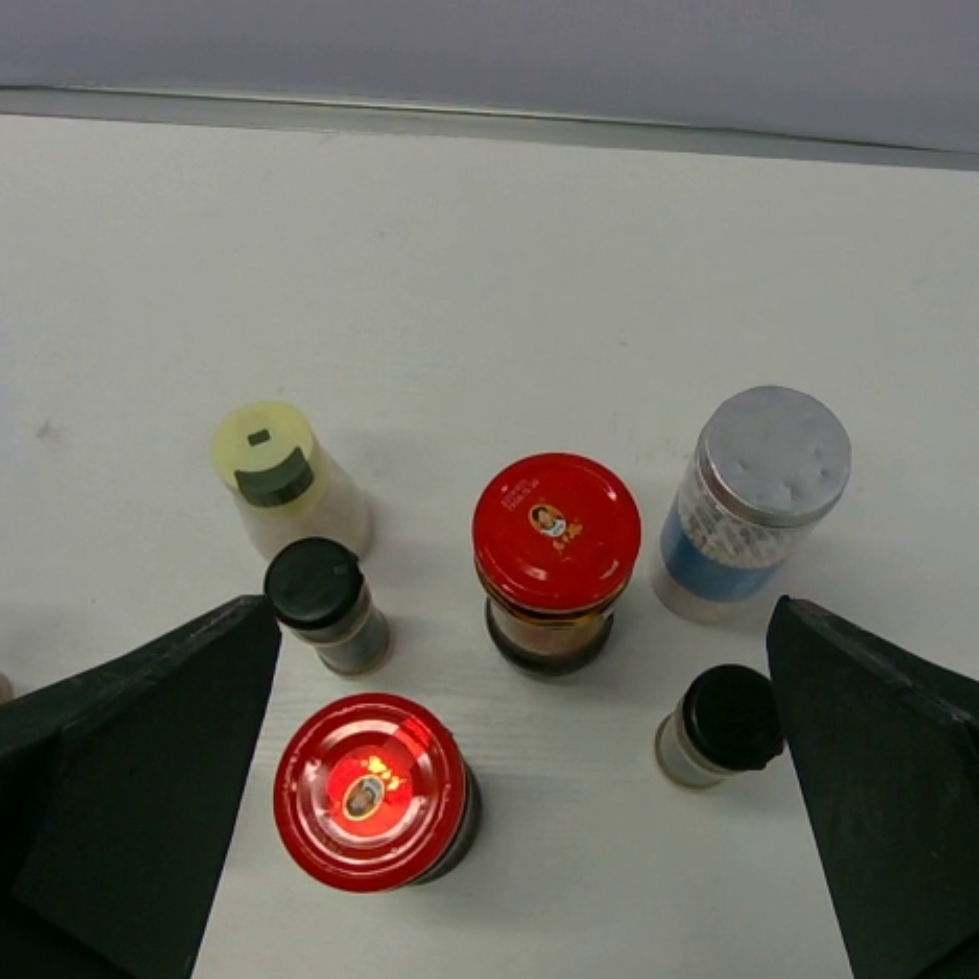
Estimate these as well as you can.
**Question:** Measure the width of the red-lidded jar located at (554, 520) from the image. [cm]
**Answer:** 6 cm

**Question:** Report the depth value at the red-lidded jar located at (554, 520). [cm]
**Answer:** 32 cm

